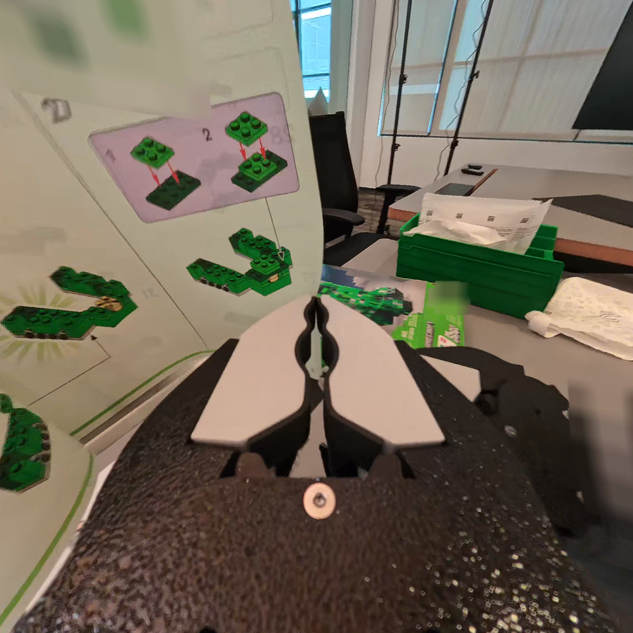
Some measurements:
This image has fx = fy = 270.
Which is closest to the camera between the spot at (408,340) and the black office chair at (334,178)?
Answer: spot at (408,340)
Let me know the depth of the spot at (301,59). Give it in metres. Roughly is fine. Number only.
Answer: 3.9
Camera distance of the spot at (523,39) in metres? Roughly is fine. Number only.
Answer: 2.7
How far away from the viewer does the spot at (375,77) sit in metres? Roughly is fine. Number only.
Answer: 3.5
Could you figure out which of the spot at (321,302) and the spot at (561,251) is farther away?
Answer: spot at (561,251)
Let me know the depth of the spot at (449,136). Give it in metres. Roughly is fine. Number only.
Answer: 3.4
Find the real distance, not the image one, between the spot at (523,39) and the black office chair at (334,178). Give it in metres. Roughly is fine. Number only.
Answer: 3.3
